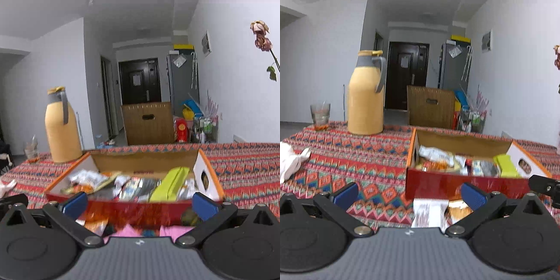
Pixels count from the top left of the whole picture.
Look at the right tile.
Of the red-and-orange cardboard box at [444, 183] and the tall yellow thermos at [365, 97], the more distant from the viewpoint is the tall yellow thermos.
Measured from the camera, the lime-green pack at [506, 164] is 347 millimeters away.
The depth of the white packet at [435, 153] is 337 millimeters.
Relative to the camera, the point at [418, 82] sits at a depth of 4621 millimeters.
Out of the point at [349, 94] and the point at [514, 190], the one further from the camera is the point at [349, 94].
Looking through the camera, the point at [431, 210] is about 239 millimeters away.
